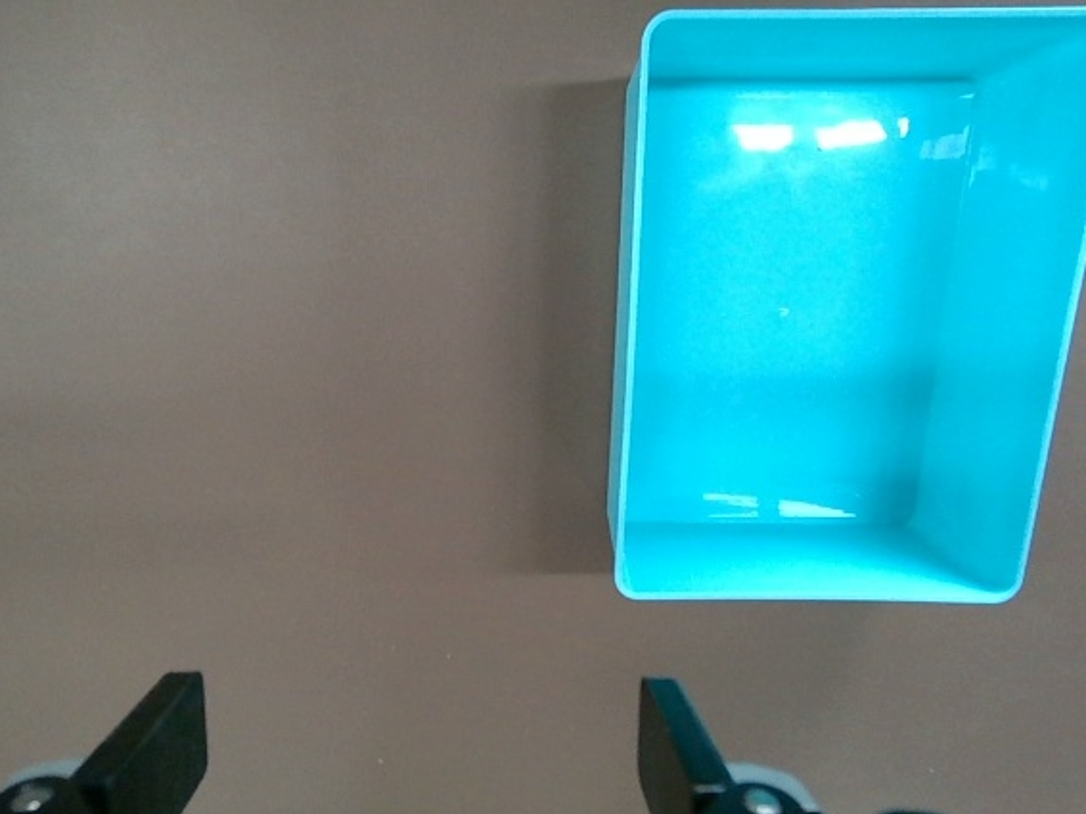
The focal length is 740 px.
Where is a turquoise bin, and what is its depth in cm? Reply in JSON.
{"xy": [853, 182], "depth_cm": 47.5}
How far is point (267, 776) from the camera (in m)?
0.600
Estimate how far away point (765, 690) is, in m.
0.569
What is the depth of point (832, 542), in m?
0.502
